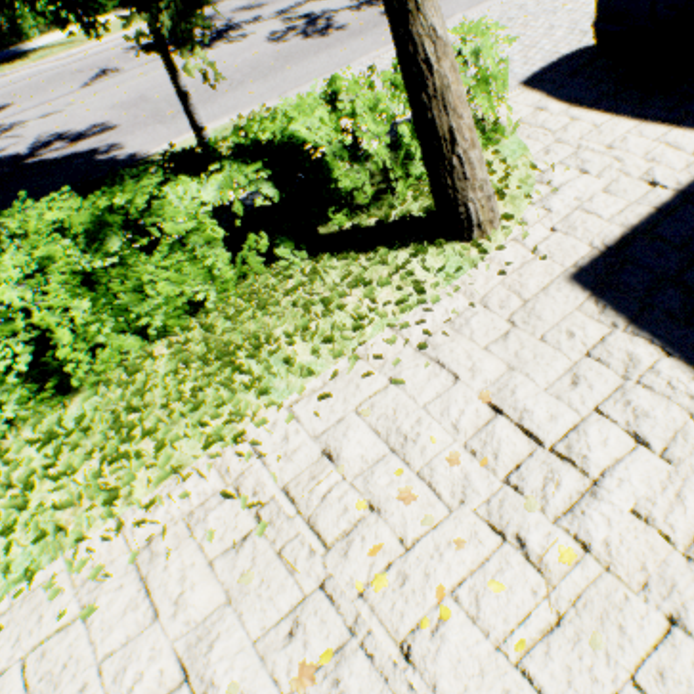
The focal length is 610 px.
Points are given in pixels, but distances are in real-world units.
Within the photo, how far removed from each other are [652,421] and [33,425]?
5100 mm

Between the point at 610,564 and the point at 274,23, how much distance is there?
45.9 ft

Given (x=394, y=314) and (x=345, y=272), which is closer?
(x=394, y=314)

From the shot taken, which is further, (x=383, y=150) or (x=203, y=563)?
(x=383, y=150)

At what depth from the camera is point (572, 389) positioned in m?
4.41

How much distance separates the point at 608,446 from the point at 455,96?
126 inches

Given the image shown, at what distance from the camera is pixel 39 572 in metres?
4.71

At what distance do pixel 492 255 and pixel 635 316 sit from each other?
1.54 m

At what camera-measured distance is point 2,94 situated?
14592mm

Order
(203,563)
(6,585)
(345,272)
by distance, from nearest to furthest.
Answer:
(203,563)
(6,585)
(345,272)

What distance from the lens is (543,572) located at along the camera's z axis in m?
3.61

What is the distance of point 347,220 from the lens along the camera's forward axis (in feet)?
22.5

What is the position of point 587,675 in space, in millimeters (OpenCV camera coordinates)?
(1244, 1651, 3199)

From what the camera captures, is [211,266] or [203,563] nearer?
[203,563]

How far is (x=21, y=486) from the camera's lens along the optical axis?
211 inches

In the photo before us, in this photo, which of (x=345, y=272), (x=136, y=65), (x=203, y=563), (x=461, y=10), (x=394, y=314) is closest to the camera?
(x=203, y=563)

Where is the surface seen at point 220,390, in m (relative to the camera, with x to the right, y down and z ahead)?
(-1.03, 0.34, 5.49)

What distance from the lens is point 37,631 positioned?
14.4 ft

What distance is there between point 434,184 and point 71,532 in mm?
4068

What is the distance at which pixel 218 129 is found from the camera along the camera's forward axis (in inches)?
378

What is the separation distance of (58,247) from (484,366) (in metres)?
3.63

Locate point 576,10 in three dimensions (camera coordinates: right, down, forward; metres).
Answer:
(4.06, -5.97, 9.78)

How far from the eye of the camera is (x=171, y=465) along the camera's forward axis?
4.97 meters
